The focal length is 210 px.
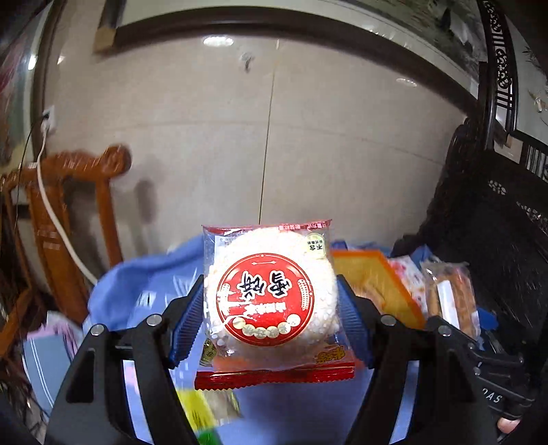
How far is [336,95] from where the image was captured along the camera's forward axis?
0.369m

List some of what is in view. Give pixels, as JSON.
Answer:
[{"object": "clear red-labelled wrapper", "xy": [269, 297]}]

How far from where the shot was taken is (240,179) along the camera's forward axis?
1.504ft

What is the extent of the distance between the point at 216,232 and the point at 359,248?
52.9 cm

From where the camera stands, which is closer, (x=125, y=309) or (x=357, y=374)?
(x=357, y=374)

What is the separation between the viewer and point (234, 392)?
9.82 inches

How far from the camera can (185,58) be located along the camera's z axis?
0.303 meters

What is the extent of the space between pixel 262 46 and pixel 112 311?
2.063 feet

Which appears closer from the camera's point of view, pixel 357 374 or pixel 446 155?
pixel 357 374

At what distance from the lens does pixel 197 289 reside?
3.90 inches

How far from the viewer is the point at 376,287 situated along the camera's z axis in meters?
0.412

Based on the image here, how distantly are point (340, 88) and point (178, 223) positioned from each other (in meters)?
0.498

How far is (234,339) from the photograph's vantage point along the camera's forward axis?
0.299ft

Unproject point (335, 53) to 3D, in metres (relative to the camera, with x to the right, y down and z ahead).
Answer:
(0.135, -0.360, 0.316)

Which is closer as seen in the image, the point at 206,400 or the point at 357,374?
the point at 206,400

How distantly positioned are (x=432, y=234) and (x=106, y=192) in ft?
2.590

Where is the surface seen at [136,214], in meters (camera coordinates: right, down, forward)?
(-0.360, -0.029, 0.480)

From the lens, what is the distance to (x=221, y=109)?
37.4cm
